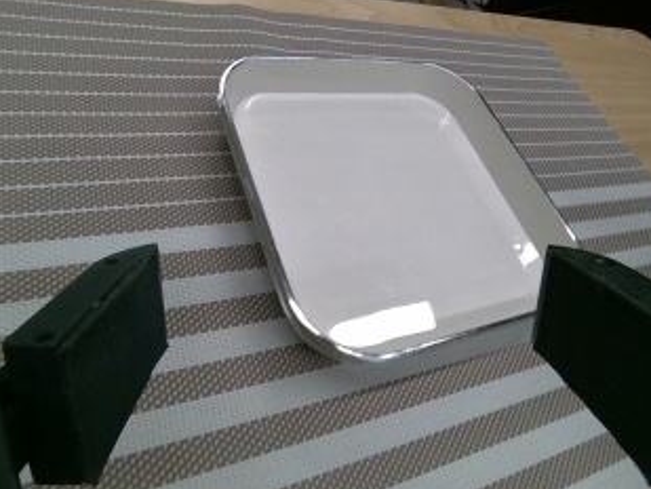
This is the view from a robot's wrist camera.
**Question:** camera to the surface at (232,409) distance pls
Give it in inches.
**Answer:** 6.1 in.

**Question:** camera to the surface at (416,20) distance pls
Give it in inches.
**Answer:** 13.3 in.

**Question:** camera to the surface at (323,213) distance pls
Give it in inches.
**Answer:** 8.4 in.

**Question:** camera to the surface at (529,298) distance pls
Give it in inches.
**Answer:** 9.1 in.

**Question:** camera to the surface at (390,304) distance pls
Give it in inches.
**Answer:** 7.9 in.

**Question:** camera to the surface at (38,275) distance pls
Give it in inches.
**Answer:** 6.2 in.

